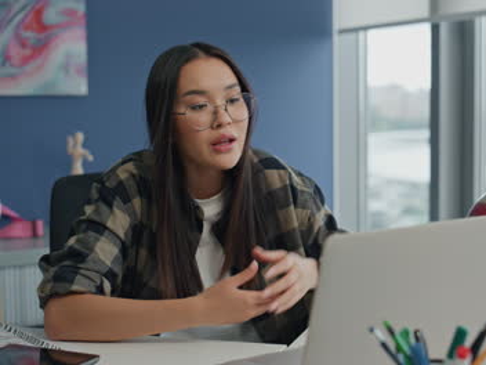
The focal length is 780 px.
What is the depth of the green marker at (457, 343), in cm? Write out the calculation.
Edges: (463, 326), (450, 359)
Actual size parallel to the image plane: about 3.3 cm
Size in the image = sqrt((463 - 450)^2 + (359 - 326)^2) = 35 px
Depth = focal length * actual size / size in the image = 780 * 3.3 / 35 = 73.5 cm
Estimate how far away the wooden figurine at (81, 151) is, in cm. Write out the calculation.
Edges: (77, 131), (83, 173)
Actual size parallel to the image plane: about 16.7 cm
Size in the image = sqrt((83 - 77)^2 + (173 - 131)^2) = 42 px
Depth = focal length * actual size / size in the image = 780 * 16.7 / 42 = 310.1 cm
